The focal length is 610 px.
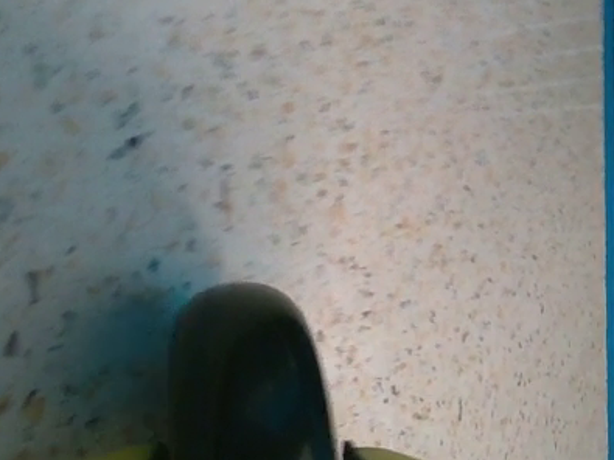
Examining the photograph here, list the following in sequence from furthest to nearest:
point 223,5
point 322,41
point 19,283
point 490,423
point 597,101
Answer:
point 597,101 > point 490,423 > point 322,41 > point 223,5 > point 19,283

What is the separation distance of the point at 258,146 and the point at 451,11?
3.88 inches

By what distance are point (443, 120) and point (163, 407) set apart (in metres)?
0.12

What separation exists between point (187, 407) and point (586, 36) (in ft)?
1.00

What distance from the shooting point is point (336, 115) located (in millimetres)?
141

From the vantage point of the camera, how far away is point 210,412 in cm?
6.8

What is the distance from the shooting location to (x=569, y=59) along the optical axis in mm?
288

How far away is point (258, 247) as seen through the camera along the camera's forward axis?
0.12 metres

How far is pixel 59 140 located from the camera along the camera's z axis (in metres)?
0.09

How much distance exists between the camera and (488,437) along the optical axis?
8.86 inches

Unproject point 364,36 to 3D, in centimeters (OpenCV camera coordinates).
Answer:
(1.4, -4.7, 15.0)

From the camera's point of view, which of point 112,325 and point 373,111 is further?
point 373,111

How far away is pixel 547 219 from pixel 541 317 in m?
0.04

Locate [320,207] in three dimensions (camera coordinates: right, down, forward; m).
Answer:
(0.003, -0.005, 0.137)

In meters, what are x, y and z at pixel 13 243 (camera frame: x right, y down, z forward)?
(-0.040, 0.002, 0.080)

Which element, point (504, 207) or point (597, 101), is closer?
point (504, 207)

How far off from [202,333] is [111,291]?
1.00 inches

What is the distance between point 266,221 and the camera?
122mm

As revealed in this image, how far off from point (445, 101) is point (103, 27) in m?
0.12

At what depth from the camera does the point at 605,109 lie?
13.56 inches

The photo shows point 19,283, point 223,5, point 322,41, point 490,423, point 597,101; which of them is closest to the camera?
point 19,283

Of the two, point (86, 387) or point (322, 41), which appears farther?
point (322, 41)

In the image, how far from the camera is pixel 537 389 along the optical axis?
26.8 centimetres
